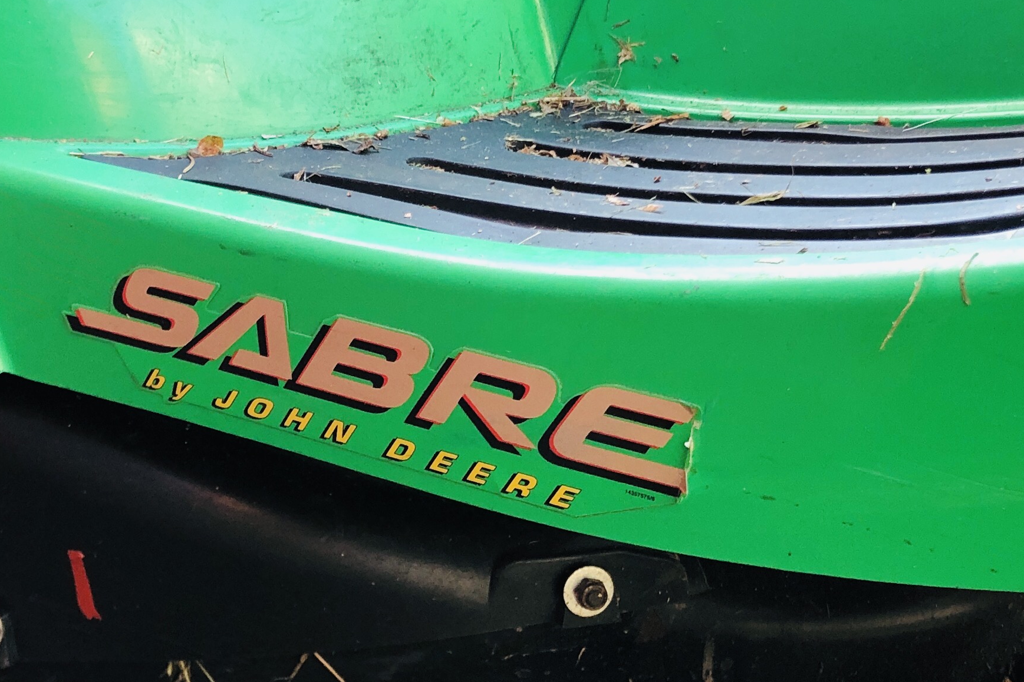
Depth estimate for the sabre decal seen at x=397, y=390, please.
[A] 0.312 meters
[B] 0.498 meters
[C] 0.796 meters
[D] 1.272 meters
[C] 0.796 meters
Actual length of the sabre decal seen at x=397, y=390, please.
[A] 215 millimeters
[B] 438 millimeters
[A] 215 millimeters
